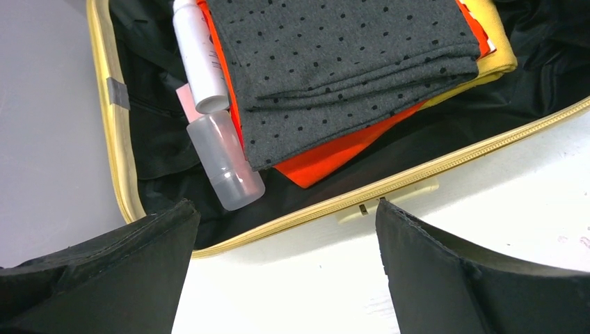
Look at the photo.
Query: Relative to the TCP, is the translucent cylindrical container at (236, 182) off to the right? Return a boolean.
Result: False
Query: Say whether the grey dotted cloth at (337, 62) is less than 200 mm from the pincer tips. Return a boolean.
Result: True
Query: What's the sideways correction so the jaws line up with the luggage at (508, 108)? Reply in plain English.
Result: I'd say 198 mm right.
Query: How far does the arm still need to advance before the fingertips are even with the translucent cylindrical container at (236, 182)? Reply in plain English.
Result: Approx. 103 mm.
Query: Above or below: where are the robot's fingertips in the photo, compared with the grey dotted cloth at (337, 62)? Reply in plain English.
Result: In the photo, the robot's fingertips are below the grey dotted cloth at (337, 62).
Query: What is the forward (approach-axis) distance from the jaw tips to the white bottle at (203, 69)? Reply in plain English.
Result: Around 216 mm to go.
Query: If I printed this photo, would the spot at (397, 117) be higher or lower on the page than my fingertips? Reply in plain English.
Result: The spot at (397, 117) is higher in the photo.
